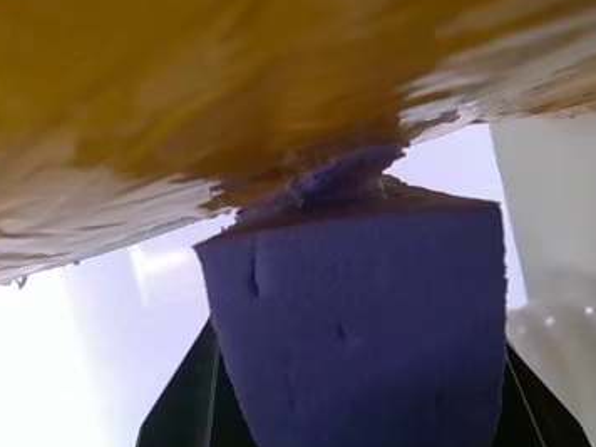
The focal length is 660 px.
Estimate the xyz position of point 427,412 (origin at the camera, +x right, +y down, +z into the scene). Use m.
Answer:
(0.012, 0.018, 0.062)

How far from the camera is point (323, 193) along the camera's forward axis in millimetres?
67

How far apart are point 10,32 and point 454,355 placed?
4.5cm

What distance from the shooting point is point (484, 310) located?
0.201ft

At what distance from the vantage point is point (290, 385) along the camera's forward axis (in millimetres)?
61

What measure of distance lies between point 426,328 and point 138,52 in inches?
1.35

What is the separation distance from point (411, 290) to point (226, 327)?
17mm

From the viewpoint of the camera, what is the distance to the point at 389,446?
0.06m

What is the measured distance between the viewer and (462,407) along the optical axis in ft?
0.20

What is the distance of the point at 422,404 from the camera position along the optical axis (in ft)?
0.20

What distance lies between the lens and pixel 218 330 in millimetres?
61

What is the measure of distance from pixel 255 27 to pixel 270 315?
26 millimetres

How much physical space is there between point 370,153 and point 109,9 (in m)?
0.04

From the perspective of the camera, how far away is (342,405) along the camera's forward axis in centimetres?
6.1

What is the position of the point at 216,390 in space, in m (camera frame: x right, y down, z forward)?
(-0.008, 0.017, 0.067)

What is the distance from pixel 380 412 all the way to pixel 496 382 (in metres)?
0.01

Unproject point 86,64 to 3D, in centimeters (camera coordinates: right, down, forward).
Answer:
(-1.4, -1.1, 4.3)

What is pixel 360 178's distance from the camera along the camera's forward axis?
68mm
